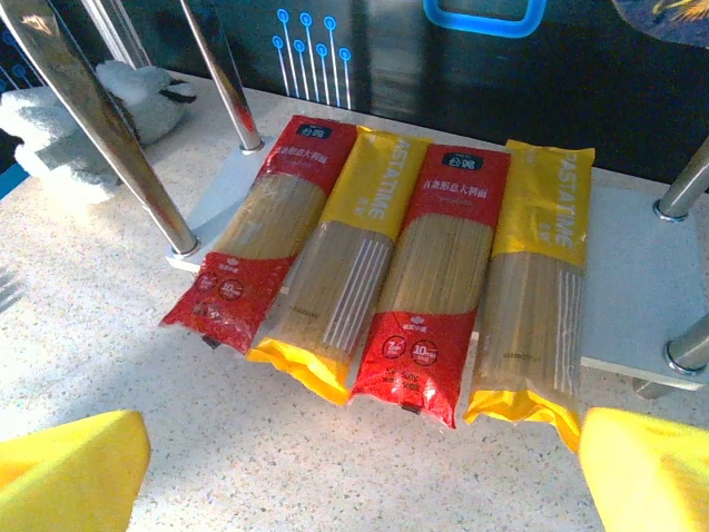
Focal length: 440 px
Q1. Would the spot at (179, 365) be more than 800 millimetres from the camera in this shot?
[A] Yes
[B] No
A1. B

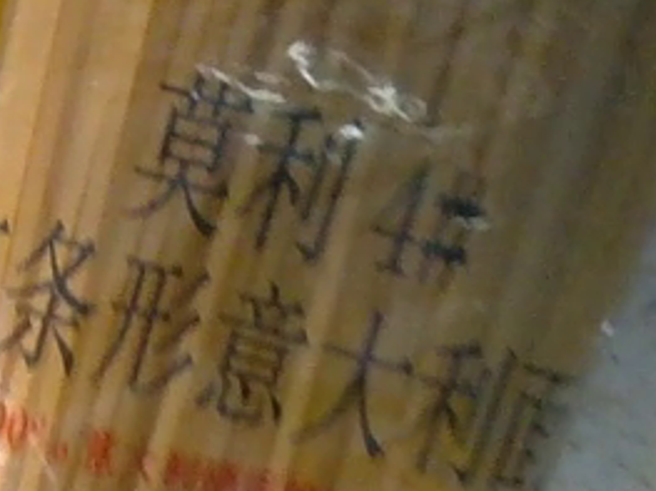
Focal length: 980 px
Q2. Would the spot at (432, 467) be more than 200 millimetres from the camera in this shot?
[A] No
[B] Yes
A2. A

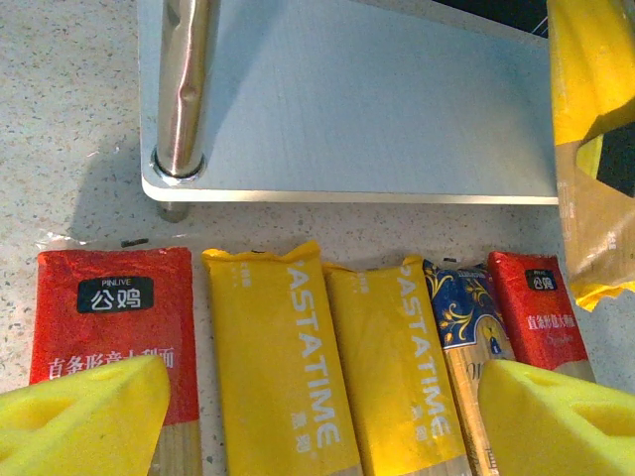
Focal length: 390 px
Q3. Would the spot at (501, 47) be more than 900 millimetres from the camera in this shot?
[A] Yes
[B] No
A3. B

